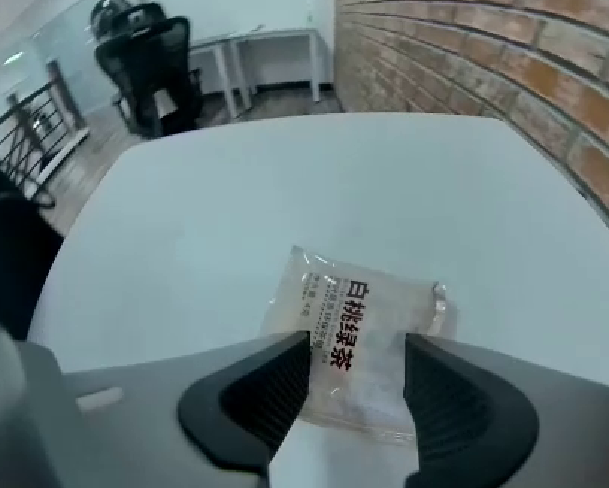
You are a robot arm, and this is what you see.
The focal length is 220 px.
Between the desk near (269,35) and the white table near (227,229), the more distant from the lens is the desk.
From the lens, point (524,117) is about 0.194m away.
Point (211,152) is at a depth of 0.234m.
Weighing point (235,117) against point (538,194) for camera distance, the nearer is point (538,194).
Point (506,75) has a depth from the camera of 0.201m.
